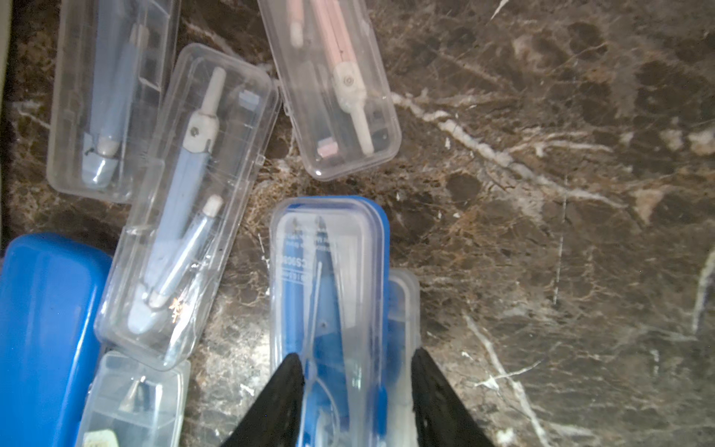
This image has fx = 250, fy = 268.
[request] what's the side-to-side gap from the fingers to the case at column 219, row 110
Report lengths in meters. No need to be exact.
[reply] My estimate is 0.07 m left.
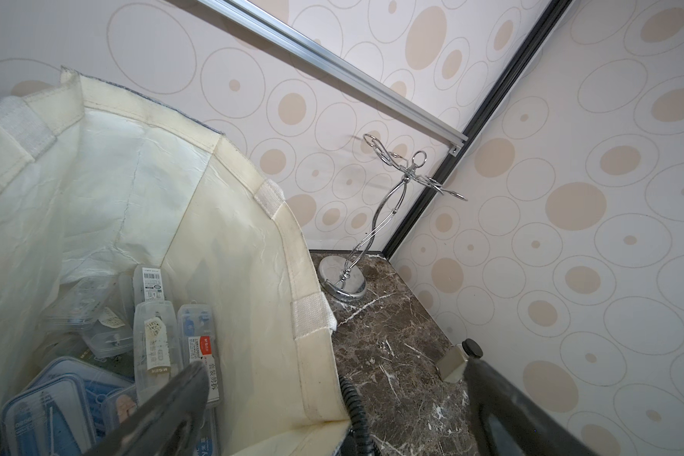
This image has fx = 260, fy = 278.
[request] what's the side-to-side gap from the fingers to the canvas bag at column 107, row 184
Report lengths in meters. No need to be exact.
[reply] My estimate is 0.28 m left.
